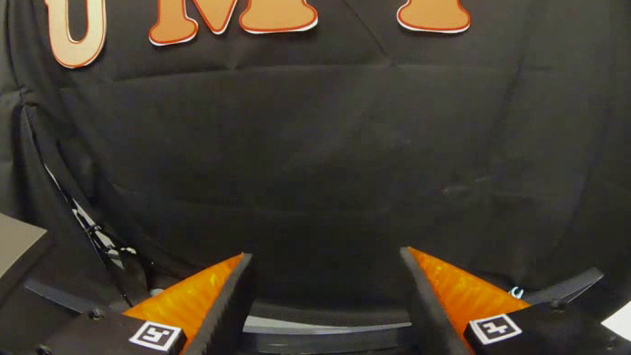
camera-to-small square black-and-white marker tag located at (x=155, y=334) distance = 7.1 cm
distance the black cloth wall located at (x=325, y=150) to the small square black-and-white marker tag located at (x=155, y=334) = 61.2 cm
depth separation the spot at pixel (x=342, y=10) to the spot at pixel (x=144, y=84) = 11.6 cm
